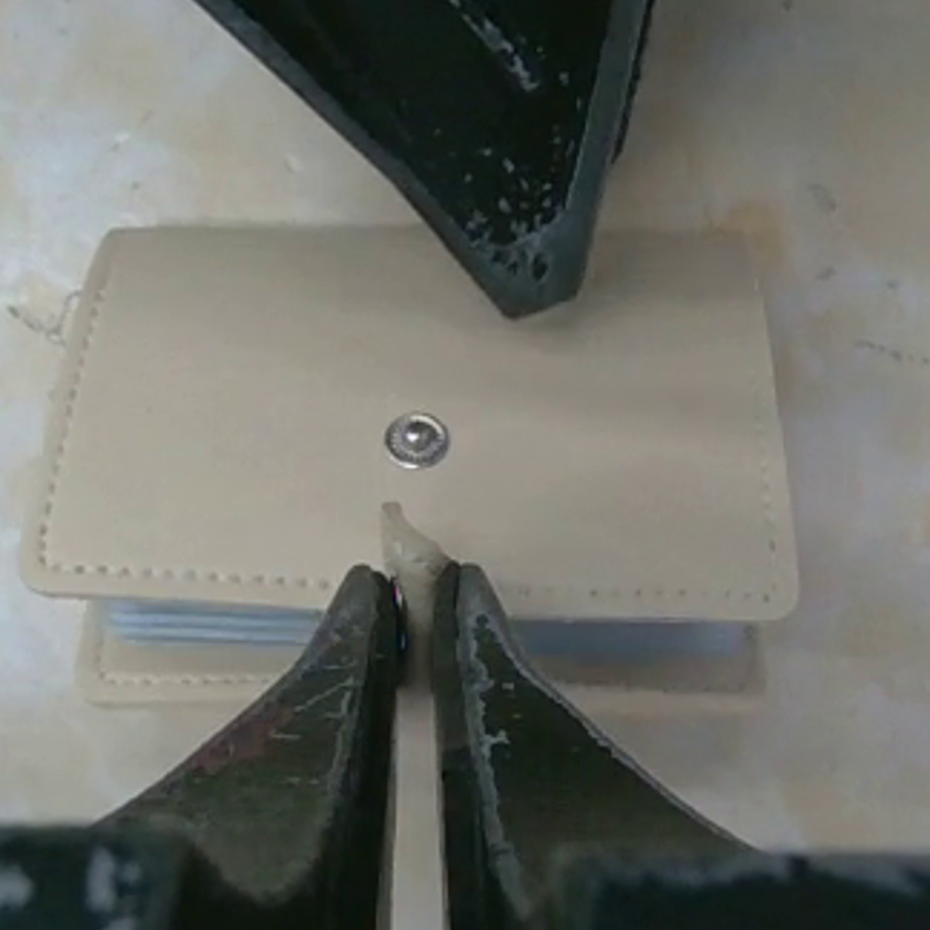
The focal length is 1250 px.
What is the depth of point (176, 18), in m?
0.218
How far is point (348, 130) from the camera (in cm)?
15.9
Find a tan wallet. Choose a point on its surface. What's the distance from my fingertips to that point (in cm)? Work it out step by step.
Where the fingertips would meet: at (423, 608), depth ≈ 14.9 cm
Tan wallet: at (265, 340), depth ≈ 18.4 cm
Ahead = object depth - fingertip depth = 18.4 - 14.9 = 3.5 cm
Right of the fingertips ≈ -2.4 cm
Down from the fingertips ≈ -3.5 cm
Straight-line distance = √(ahead² + right² + down²) = √(3.5² + (-2.4)² + (-3.5)²) = 5.5 cm
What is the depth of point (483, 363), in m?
0.183
